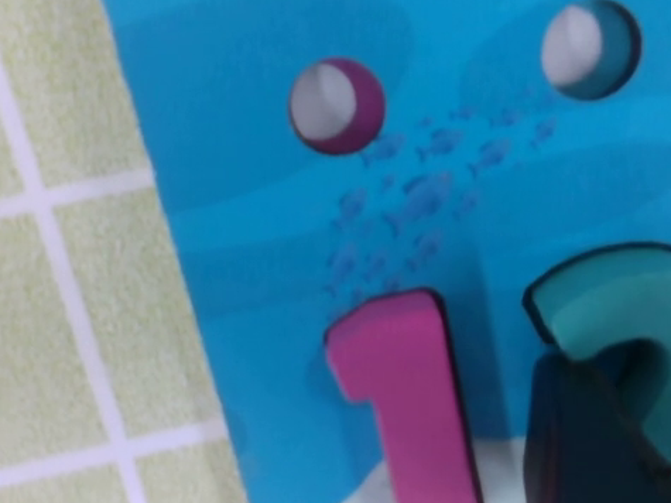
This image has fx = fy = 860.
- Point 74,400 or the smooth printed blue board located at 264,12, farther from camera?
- Point 74,400
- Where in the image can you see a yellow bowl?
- Yellow bowl not found
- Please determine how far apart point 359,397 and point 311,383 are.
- 0.008 metres
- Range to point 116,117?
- 0.120 metres
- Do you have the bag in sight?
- No
